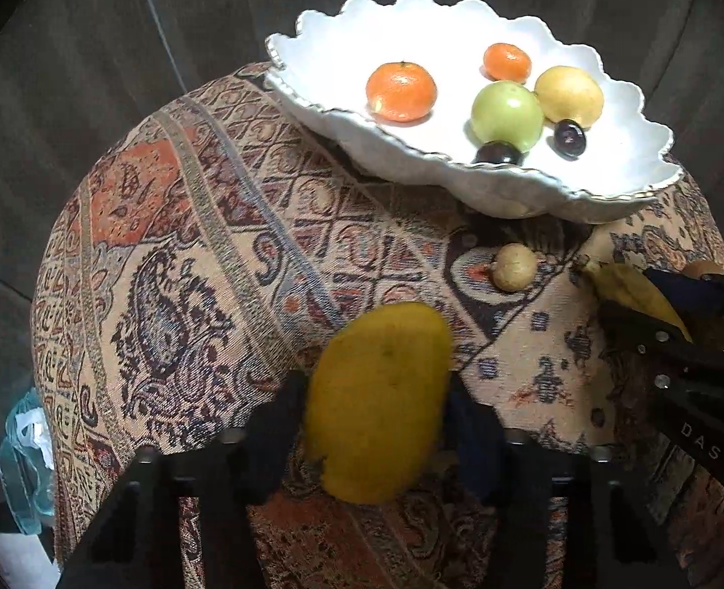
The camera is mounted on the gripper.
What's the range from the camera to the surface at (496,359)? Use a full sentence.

The distance from the camera to the surface at (496,359) is 125 mm.

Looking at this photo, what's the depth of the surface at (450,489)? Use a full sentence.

From where the picture was taken, the surface at (450,489) is about 103 mm away.

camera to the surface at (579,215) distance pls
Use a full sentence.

The camera is separated from the surface at (579,215) by 112 mm.

